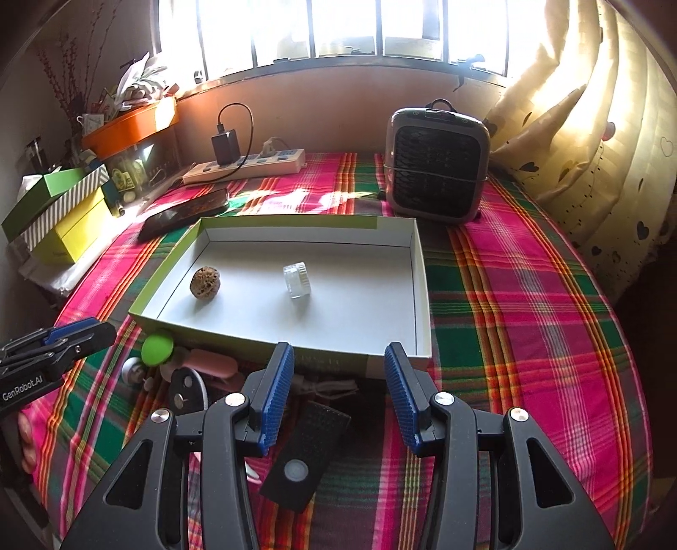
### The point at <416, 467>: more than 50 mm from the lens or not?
yes

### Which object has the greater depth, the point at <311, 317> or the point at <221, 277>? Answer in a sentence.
The point at <221, 277> is the farther one.

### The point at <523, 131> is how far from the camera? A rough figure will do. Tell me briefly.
Somewhere near 331 mm.

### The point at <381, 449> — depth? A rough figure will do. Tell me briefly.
About 135 mm from the camera.

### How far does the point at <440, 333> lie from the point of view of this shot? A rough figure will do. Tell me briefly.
Somewhere near 191 mm.

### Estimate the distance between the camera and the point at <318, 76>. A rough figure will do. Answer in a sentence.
It's roughly 419 mm from the lens.

